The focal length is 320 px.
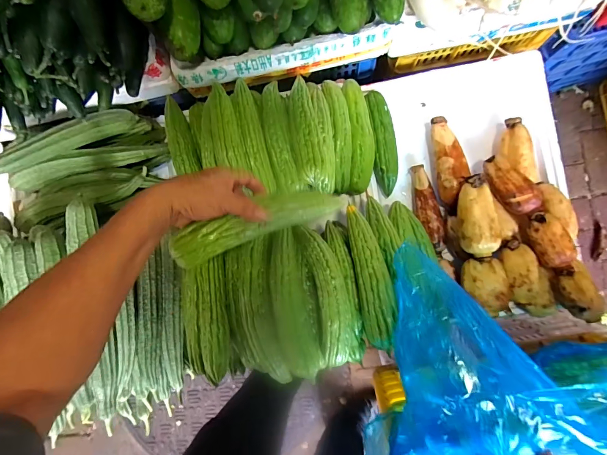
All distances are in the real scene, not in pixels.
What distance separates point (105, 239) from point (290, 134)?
394 mm

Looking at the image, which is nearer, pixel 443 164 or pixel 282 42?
pixel 282 42

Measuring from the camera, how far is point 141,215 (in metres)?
0.35

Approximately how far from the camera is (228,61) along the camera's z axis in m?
0.63

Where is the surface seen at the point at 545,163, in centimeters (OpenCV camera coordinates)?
(55.7, -14.8, 74.3)

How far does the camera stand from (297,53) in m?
0.63

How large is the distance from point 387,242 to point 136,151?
590mm

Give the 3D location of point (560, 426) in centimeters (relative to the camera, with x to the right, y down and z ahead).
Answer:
(32.3, 24.9, 40.5)

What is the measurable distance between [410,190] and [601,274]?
2.668 ft

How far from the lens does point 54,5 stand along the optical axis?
0.46 m

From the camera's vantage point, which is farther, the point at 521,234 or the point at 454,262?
the point at 454,262

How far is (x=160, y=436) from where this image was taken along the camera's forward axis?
4.035ft

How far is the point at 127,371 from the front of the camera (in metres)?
0.67

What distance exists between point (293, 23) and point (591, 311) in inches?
30.39

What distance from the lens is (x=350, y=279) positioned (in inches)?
23.83

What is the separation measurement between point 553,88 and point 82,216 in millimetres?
1384

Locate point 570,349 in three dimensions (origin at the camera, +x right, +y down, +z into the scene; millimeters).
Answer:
(535, 244, 647)

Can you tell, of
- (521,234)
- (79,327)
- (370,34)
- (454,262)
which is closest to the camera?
(79,327)

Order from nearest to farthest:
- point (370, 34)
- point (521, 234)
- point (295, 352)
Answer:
point (295, 352) < point (370, 34) < point (521, 234)

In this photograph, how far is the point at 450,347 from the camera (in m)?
0.45

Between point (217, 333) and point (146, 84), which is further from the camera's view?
point (146, 84)

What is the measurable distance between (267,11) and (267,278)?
1.446 feet

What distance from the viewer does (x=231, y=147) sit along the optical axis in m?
0.59
